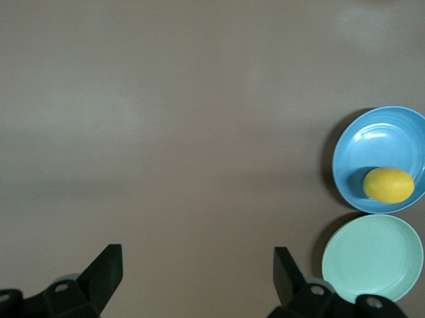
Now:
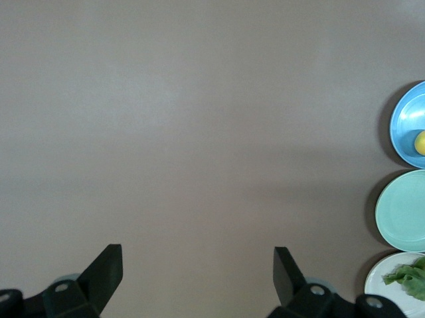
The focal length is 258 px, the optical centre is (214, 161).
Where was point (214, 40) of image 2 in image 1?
[110, 66]
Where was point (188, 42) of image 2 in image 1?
[76, 70]
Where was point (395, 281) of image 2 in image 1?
out of view
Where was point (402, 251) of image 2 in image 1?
hidden
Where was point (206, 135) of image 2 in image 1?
[111, 184]
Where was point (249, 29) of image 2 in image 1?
[153, 51]
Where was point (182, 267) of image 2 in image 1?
out of view
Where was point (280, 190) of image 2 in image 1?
[208, 245]
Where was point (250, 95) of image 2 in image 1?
[161, 132]
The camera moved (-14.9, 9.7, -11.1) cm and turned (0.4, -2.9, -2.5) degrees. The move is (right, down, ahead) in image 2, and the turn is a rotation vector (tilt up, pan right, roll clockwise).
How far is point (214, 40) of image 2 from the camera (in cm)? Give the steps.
Same point in image 1: (110, 66)
Lens distortion: small
Without the rotation = (110, 66) rotated by (-0.4, 2.9, 2.5) degrees = (129, 66)
Shift in x = 129 − 214 = -85 px
Pixels from centre = 129 − 214 = -85 px
Depth = (focal length × move right − pixels from centre × move ahead) ÷ shift = (258 × (-14.9) − (-85) × (-11.1)) ÷ (-85) = (-3844.2 − 943.5) ÷ (-85) = -4787.7 ÷ (-85) = 56.3 cm
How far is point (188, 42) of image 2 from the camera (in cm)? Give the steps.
Same point in image 1: (76, 70)
Lens distortion: small
Without the rotation = (76, 70) rotated by (-0.4, 2.9, 2.5) degrees = (97, 69)
Shift in x = 97 − 188 = -91 px
Pixels from centre = 97 − 214 = -117 px
Depth = (focal length × move right − pixels from centre × move ahead) ÷ shift = (258 × (-14.9) − (-117) × (-11.1)) ÷ (-91) = (-3844.2 − 1298.7) ÷ (-91) = -5142.9 ÷ (-91) = 56.5 cm
